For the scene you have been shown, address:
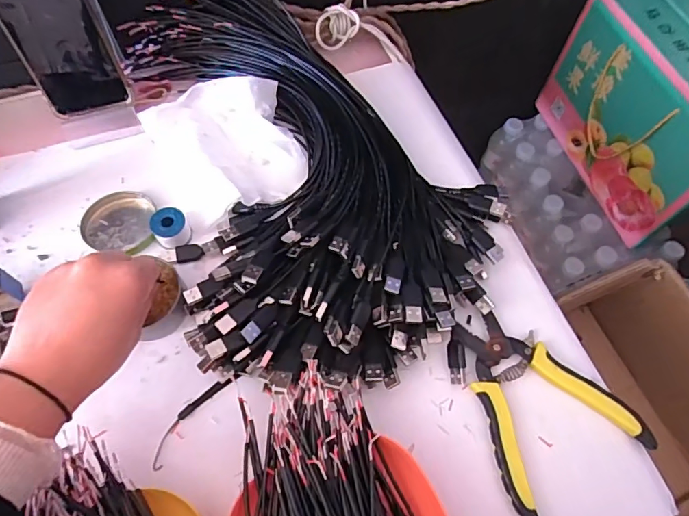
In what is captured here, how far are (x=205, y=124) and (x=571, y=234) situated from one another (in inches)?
23.22

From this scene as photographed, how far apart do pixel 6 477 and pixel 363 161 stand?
0.331 metres

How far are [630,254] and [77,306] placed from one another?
0.765 metres

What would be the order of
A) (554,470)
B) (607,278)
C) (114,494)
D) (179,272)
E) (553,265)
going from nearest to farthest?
(114,494) < (554,470) < (179,272) < (607,278) < (553,265)

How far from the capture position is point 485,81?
815 mm

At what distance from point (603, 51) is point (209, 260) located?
64.1 cm

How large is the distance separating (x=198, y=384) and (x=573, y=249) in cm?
63.4

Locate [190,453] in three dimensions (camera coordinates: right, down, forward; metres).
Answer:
(-0.113, 0.143, 0.345)

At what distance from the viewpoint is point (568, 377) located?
0.363m

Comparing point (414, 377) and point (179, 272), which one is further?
point (179, 272)

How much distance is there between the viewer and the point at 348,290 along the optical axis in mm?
365

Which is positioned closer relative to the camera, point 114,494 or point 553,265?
point 114,494

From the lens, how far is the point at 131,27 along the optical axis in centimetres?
48.9

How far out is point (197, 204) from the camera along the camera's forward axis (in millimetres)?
433

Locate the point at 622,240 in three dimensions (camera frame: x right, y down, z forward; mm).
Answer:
(442, -28, 750)

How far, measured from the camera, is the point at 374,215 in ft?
1.308

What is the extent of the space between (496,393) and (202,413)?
223 millimetres

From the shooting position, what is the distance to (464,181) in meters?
0.459

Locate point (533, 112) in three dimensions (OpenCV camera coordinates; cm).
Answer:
(34.9, -26.9, 87.2)

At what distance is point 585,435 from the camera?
0.352m

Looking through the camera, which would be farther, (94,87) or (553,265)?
(553,265)

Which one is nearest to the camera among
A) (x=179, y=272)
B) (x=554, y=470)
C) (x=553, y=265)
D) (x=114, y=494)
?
(x=114, y=494)

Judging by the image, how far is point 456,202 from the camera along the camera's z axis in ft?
1.407
